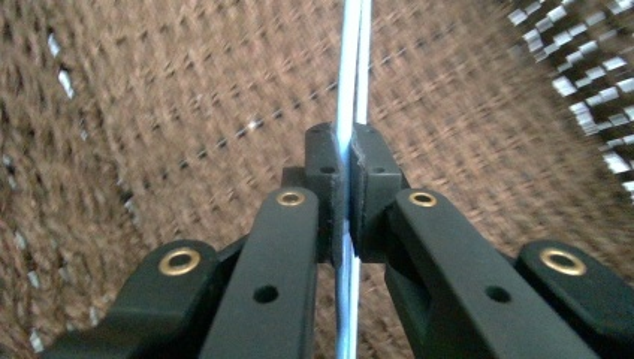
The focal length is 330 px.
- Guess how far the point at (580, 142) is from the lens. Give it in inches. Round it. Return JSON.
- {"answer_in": 8}
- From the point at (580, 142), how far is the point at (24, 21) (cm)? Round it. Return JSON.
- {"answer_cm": 30}
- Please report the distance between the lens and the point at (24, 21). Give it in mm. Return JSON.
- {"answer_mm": 155}
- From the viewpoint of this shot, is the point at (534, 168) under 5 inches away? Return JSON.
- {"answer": false}
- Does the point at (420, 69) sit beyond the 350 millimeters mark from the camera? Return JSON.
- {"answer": false}
